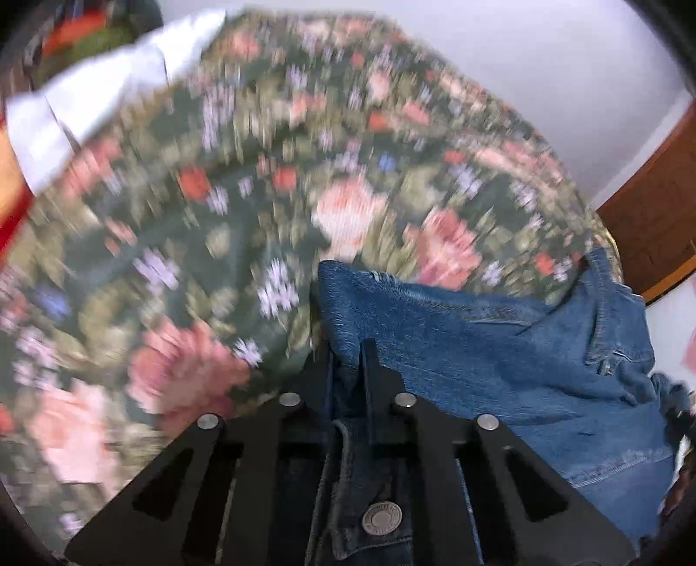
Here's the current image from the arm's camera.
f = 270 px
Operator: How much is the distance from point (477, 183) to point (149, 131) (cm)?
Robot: Close to 24.4 centimeters.
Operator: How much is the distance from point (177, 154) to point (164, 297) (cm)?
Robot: Close to 9.0 centimeters.
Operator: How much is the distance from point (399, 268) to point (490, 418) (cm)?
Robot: Close to 10.3 centimeters.
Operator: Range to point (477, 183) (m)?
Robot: 0.173 meters or so.
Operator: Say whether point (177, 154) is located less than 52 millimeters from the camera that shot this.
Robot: No.
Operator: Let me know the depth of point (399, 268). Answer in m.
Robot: Close to 0.155 meters.
